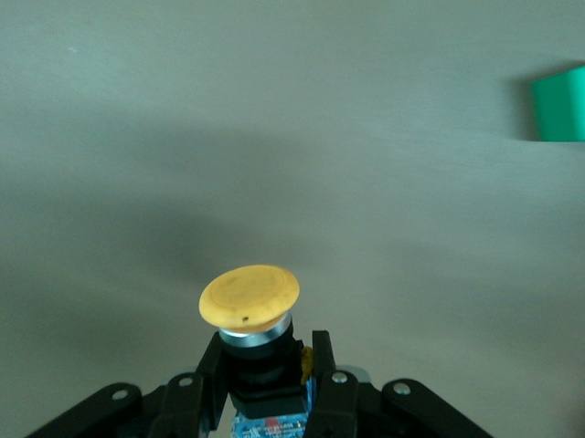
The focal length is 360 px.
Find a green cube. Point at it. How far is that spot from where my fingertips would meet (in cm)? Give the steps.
Where the fingertips would meet: at (271, 349), depth ≈ 16.4 cm
Green cube: at (559, 93), depth ≈ 24.7 cm
Ahead = object depth - fingertip depth = 24.7 - 16.4 = 8.3 cm
Right of the fingertips ≈ 19.7 cm
Down from the fingertips ≈ -14.9 cm
Straight-line distance = sqrt(ahead^2 + right^2 + down^2) = sqrt(8.3^2 + 19.7^2 + (-14.9)^2) = 26.1 cm
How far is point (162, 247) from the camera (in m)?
0.335
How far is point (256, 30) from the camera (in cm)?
28.4
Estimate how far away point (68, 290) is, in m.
0.354
